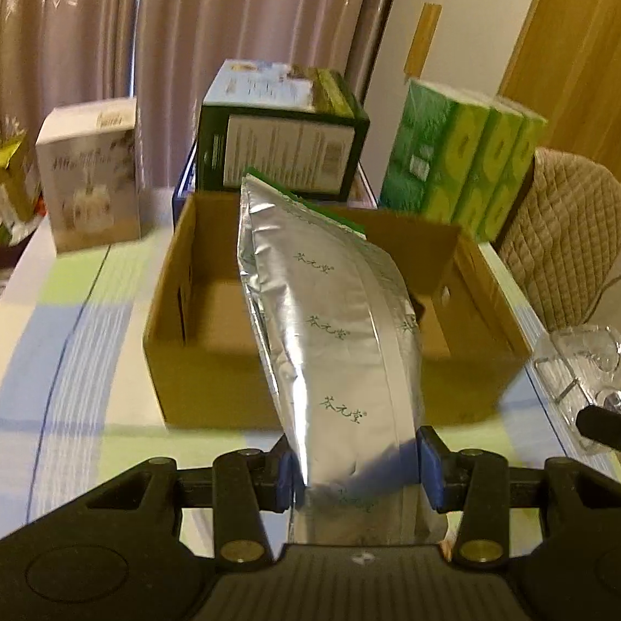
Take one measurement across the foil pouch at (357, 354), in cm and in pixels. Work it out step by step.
True size: about 5.8 cm
Opposite edges: (265, 371), (418, 343)
Size in pixels = sqrt((418 - 265)^2 + (371 - 343)^2) = 156 px
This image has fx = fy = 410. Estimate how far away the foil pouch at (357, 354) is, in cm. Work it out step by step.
Depth = focal length * true size / size in pixels = 410 * 5.8 / 156 = 15.2 cm
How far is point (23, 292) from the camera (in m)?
0.400
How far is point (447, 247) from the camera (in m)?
0.511
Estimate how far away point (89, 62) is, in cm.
93.9
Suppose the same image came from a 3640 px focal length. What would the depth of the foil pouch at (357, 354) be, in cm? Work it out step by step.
Depth = focal length * true size / size in pixels = 3640 * 5.8 / 156 = 135.3 cm
